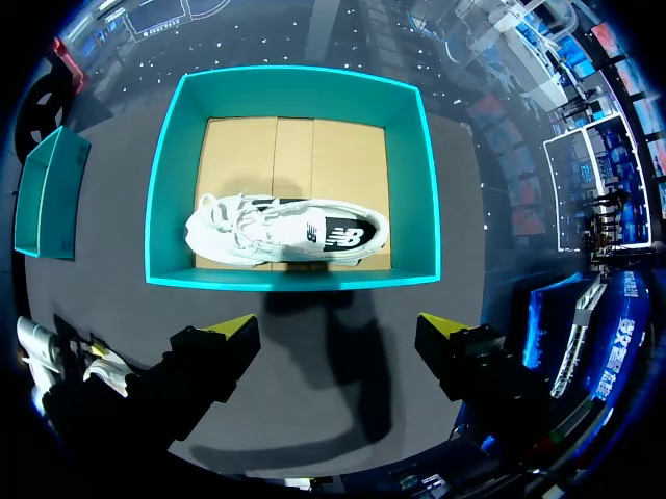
**Distance of pixel x=501, y=120 from the lens, in millimeters? No need to be exact. Digits only.**
590

**Depth estimate for pixel x=266, y=412, please. [millimeters] No need to be exact. Digits only.**
331

**I'd like the distance from the camera to pixel x=414, y=148. [millimeters] No need to be exact. Digits only.**
305

**How far away does pixel x=147, y=241 sit from the point where this was shot, in millimeters? No need to be exact. Digits only.**
188

**Depth of pixel x=351, y=171 from the viewer, in millimeters? No need to be exact. Digits only.**
387

**Do you think pixel x=444, y=260 or pixel x=163, y=319 is closer to the camera?**
pixel x=163, y=319

**how far apart pixel x=163, y=319 and pixel x=351, y=171
[millimeters] No need to be exact. Digits only.**
456

